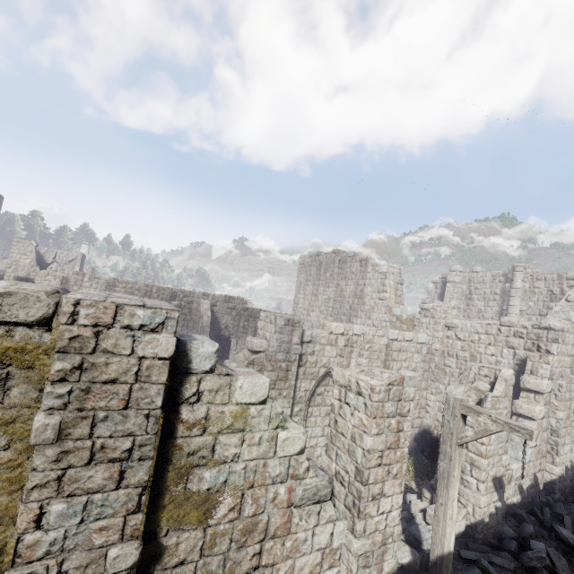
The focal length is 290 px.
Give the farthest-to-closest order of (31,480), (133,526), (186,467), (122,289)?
(122,289), (186,467), (133,526), (31,480)

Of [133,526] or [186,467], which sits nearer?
[133,526]

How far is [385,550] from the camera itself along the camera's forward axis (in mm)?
6074

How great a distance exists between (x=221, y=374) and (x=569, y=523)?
1317 cm

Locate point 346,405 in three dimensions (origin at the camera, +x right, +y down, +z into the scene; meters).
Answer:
(1.35, 2.69, 6.51)

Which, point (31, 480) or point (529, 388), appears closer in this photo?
point (31, 480)

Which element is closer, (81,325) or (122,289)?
(81,325)

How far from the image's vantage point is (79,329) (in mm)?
3406

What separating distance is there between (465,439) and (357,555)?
123 inches

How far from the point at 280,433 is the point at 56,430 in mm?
3280

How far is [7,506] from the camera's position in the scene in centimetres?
332

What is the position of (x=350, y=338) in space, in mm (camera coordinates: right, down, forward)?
(2766, 2256, 12555)

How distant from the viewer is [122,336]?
3.63 m

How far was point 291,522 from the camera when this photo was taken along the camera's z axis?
5.30 meters

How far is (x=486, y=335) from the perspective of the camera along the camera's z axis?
13.6 m

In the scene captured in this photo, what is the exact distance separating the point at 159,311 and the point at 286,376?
24.9ft

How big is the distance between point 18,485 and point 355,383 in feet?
18.3

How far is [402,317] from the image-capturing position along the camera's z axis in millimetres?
17844

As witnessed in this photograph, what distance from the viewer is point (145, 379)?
376 cm

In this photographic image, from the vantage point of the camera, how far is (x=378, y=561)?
5.98 metres

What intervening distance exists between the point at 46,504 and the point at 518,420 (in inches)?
551

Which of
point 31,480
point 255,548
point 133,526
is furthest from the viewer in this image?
point 255,548

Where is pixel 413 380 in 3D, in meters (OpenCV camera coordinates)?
(2.84, 2.11, 6.47)
